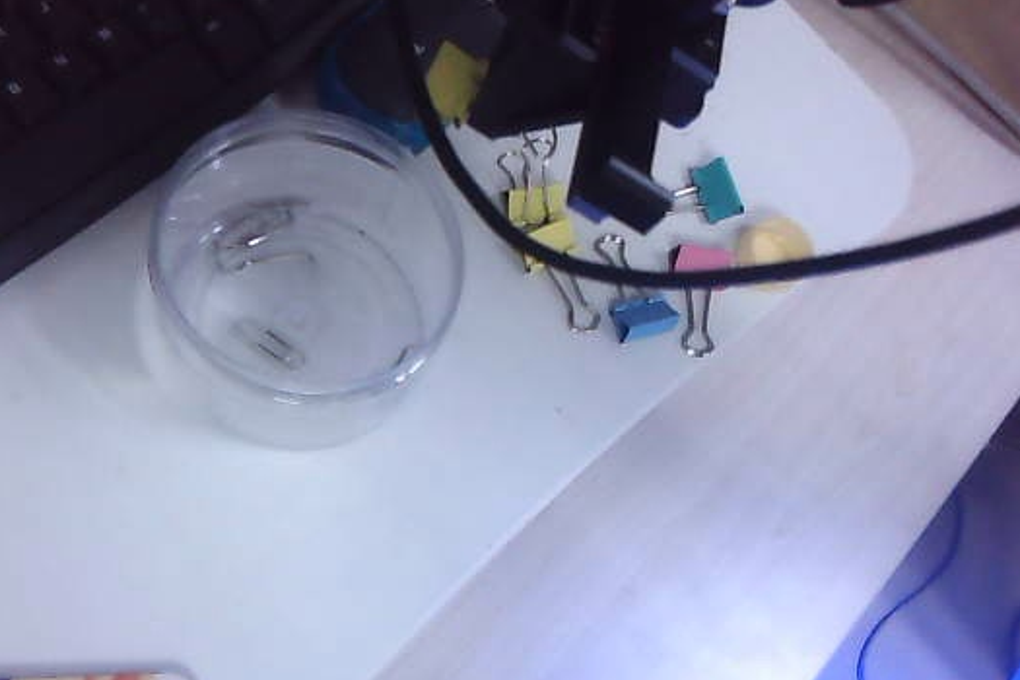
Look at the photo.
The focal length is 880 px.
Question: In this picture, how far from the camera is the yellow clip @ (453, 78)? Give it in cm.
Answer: About 28.6 cm.

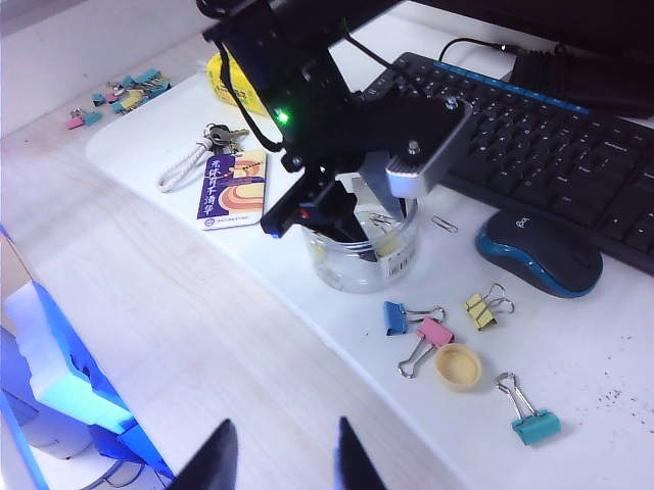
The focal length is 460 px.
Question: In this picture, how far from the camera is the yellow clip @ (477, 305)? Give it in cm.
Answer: About 36.5 cm.

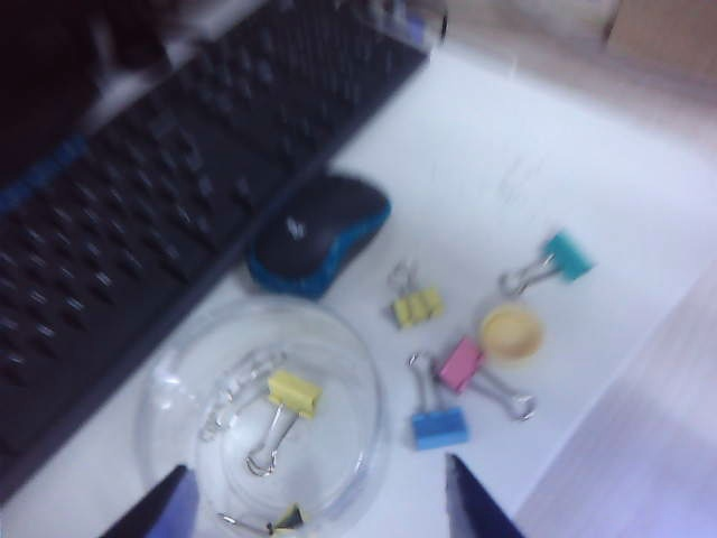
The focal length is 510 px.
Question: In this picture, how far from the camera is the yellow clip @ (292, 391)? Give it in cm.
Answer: About 25.6 cm.

